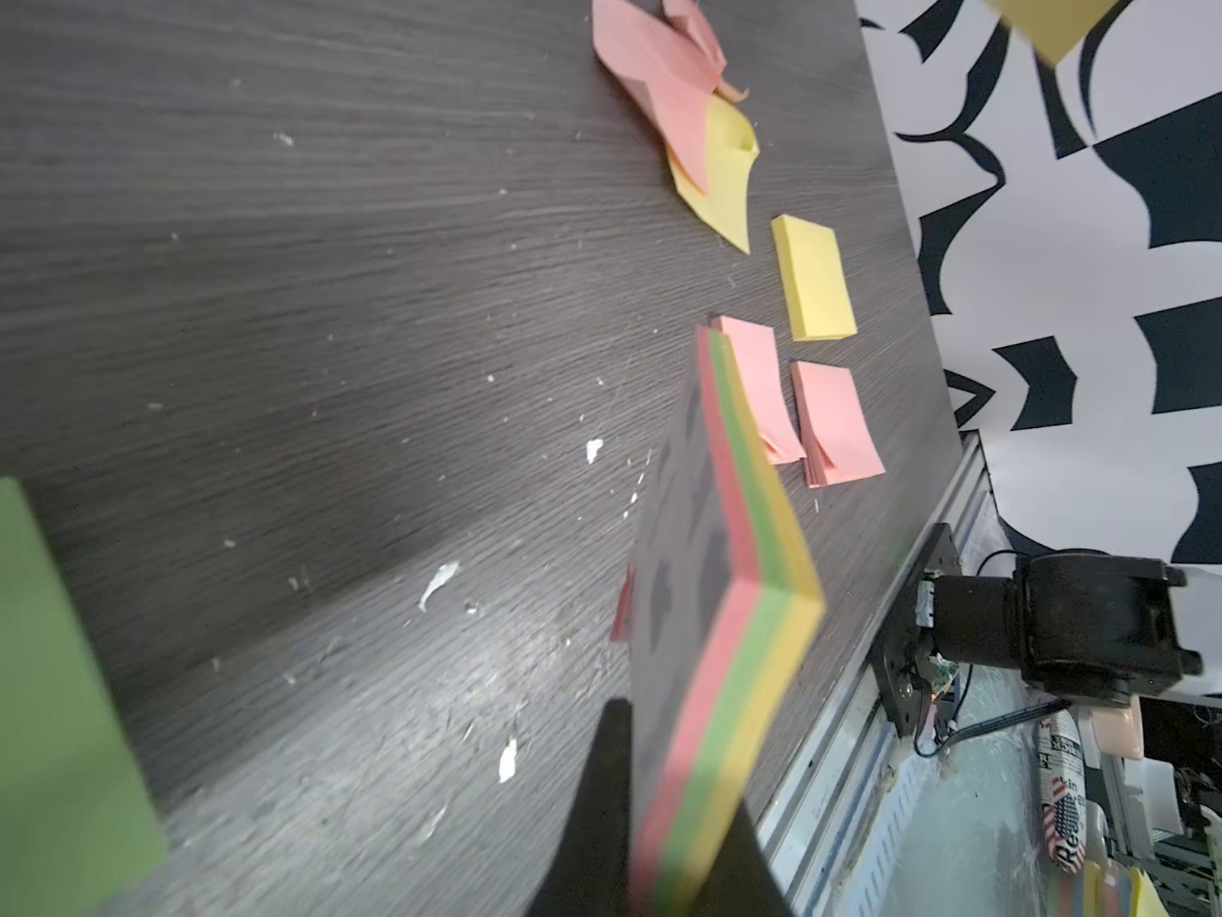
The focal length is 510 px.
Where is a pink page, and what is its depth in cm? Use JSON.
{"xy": [752, 338], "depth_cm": 28.7}
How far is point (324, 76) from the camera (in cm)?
15.2
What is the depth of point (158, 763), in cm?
11.0
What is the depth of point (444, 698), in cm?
15.3
